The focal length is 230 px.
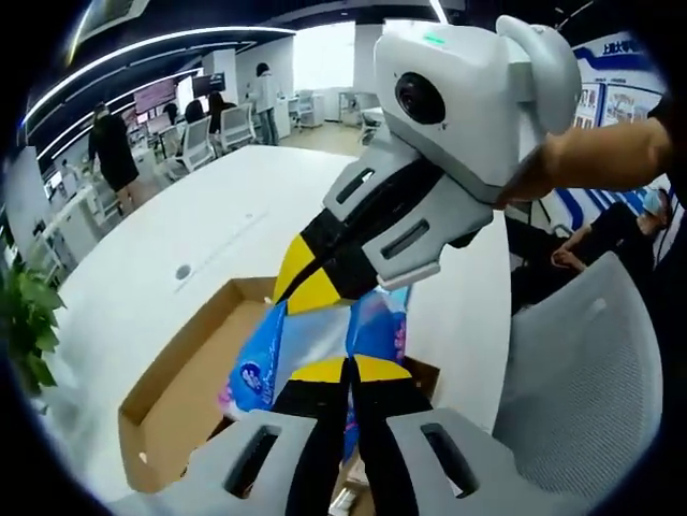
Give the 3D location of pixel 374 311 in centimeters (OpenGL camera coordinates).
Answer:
(1.3, -3.3, -13.0)

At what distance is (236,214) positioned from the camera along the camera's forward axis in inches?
20.49

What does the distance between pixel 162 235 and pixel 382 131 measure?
637 millimetres

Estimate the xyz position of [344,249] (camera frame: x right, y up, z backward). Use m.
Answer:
(-0.004, 0.003, -0.117)

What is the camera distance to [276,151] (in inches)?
34.74

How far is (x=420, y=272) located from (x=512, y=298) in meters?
0.789

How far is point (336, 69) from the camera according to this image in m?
3.769

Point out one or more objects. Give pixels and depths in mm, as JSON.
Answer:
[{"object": "blue-and-white soft pack", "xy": [322, 344], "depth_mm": 122}, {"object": "open shoe box", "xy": [177, 376], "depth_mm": 210}, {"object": "blue soft pack", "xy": [258, 360], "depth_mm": 110}]

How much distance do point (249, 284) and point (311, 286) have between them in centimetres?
20.8

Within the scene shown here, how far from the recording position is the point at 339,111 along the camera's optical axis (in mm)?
4237

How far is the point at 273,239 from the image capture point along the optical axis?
0.451m

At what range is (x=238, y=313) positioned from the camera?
296 millimetres

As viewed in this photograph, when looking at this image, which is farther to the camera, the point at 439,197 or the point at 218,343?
the point at 218,343

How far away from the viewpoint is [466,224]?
93 mm

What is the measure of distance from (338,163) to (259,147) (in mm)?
490

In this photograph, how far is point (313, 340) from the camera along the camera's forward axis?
12.3 centimetres

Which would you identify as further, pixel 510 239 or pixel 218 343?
pixel 510 239
